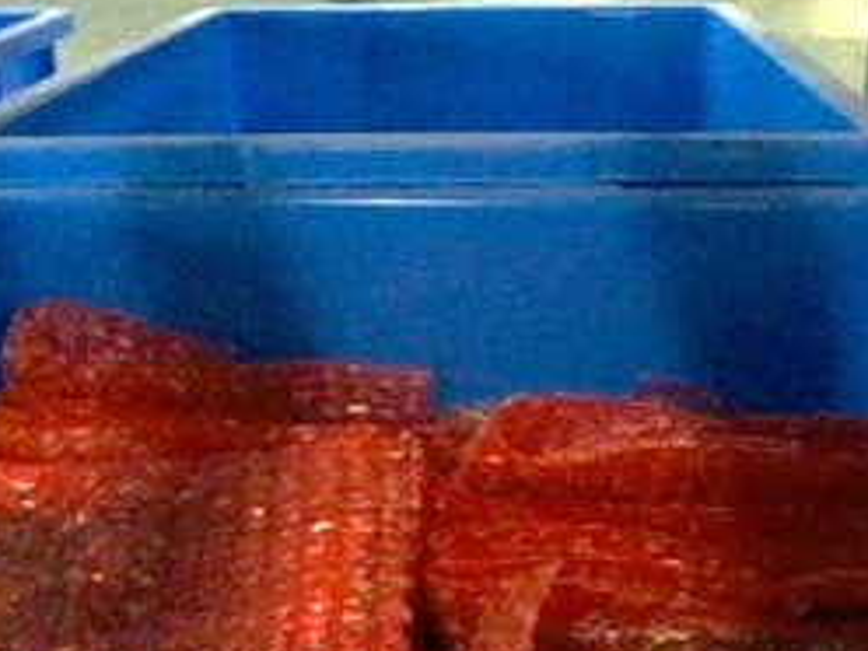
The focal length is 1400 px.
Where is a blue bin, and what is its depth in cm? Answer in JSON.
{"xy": [614, 92], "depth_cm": 93.1}
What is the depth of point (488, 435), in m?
0.40
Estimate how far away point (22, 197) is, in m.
0.47
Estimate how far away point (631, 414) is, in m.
0.41
